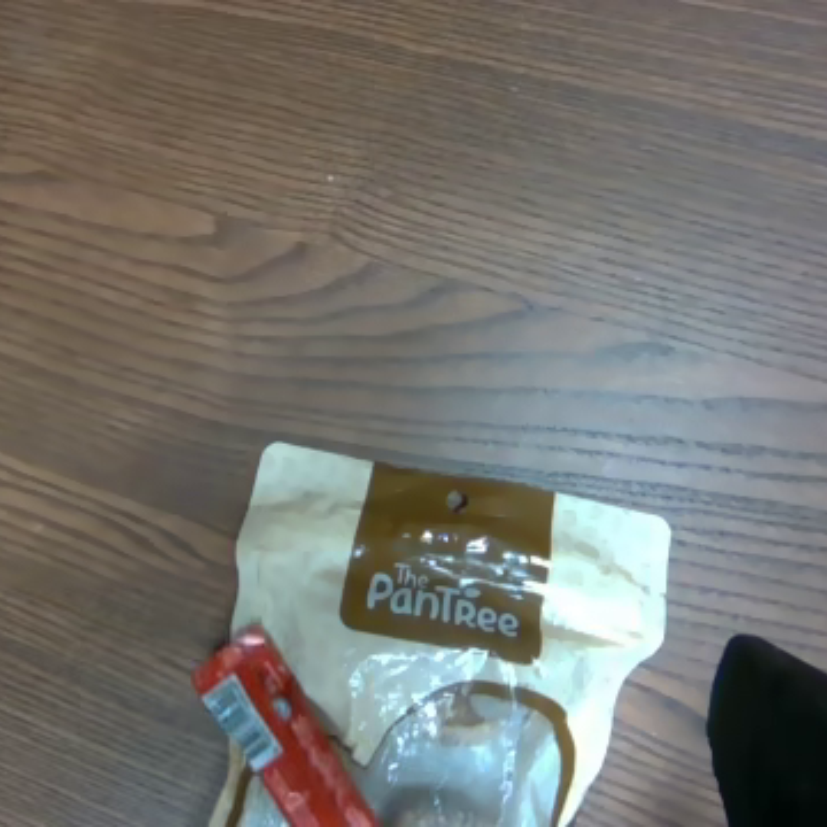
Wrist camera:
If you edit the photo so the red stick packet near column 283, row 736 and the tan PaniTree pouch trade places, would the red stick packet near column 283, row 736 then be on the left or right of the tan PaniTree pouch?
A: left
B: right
B

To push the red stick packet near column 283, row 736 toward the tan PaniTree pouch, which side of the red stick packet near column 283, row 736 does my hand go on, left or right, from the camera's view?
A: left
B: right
A

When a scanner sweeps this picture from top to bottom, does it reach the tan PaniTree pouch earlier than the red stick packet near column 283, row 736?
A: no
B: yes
B

